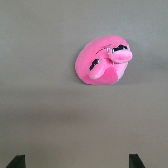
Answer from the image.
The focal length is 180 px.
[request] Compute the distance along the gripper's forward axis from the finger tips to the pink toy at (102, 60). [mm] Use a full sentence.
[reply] The pink toy at (102, 60) lies ahead of the gripper tips, along the gripper axis, by 298 mm.
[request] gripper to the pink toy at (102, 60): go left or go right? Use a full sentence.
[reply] Horizontally, the pink toy at (102, 60) is offset from the gripper to the right.
